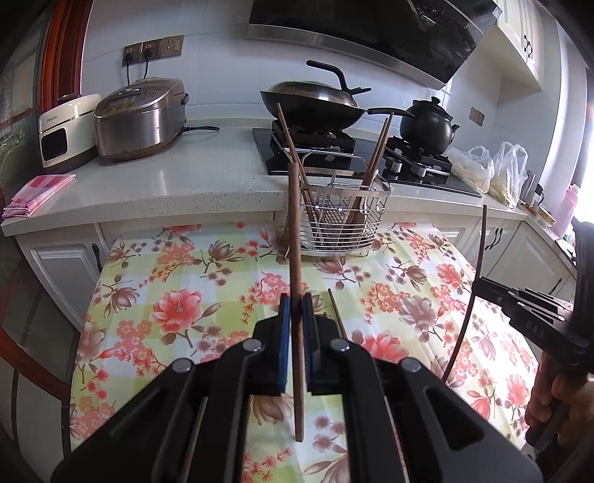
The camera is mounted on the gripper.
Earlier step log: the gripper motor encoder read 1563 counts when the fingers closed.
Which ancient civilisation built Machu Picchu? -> Machu Picchu was built by the Inca.
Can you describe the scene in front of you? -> You are in a kitchen, holding a thin brown stick over a table with a floral covering, where a wire basket holds more sticks. Behind it is a pale counter with small appliances and a gas stove with cookware on it. On the right, a hand holds a black device that has another thin dark stick at its end.
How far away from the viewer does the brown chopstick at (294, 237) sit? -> 5.0 inches
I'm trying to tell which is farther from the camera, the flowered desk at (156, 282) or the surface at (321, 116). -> the surface at (321, 116)
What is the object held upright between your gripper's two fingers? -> It is a brown chopstick.
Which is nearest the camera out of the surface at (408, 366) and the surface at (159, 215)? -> the surface at (408, 366)
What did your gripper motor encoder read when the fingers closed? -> It read 1563 counts.
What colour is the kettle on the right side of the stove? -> The kettle is black.
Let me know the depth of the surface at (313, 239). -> 15.3 inches
